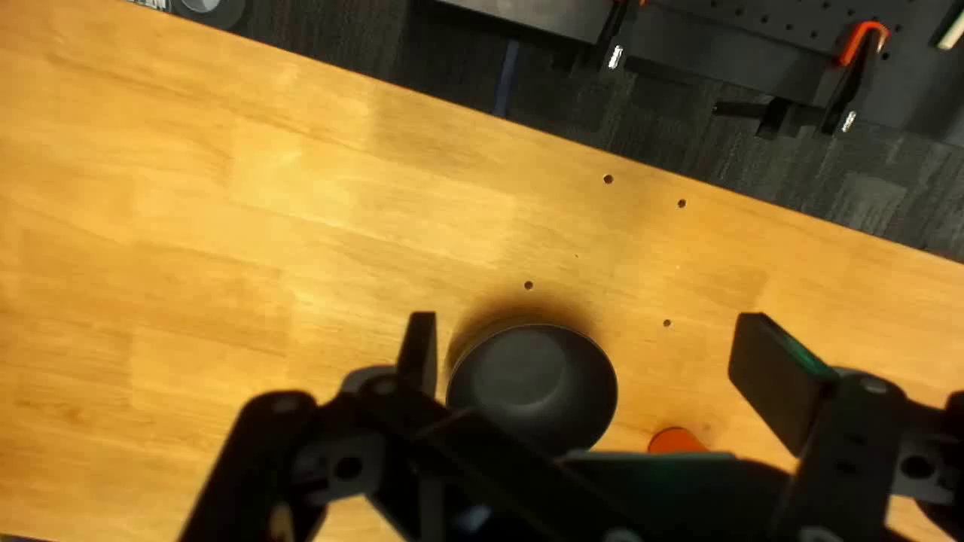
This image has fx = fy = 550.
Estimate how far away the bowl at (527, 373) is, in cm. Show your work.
True span ≈ 16.2 cm
Edges: (471, 349), (612, 417)
Span in pixels = √((612 − 471)² + (417 − 349)²) = 157 px
Distance from the camera = focal length × true span ÷ span in pixels = 550 × 16.2 ÷ 157 = 56.8 cm
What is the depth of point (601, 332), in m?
0.596
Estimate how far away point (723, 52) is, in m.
0.530
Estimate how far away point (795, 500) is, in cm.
7.5
